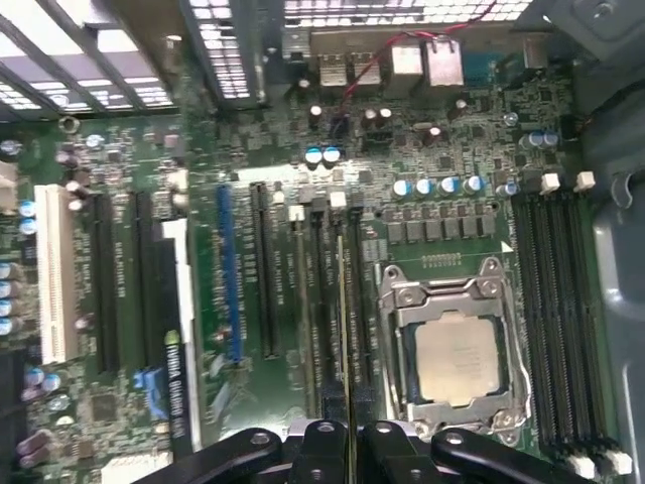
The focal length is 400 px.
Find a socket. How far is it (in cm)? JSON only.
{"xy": [407, 296], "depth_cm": 21.1}
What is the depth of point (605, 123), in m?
0.21
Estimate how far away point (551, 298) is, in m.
0.22
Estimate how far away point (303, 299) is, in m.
0.21
